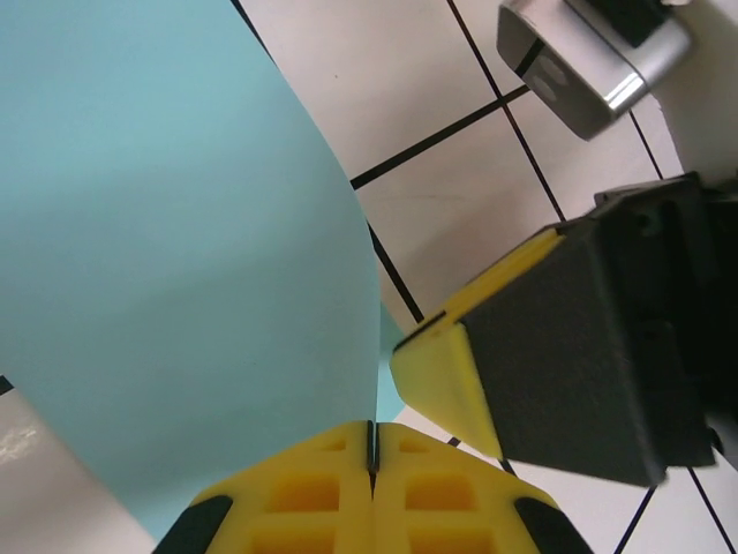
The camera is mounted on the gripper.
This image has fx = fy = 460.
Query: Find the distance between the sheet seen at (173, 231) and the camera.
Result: About 0.132 m
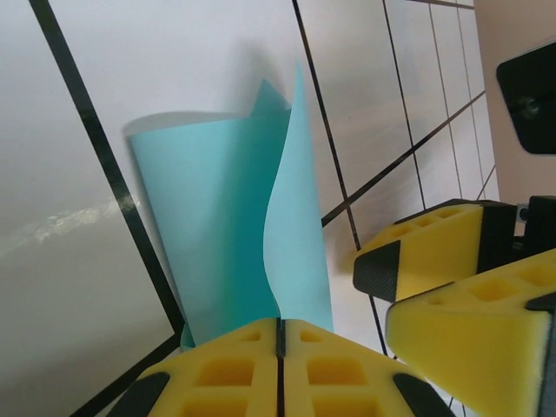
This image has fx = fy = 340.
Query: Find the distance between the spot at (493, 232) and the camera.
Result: About 0.151 m
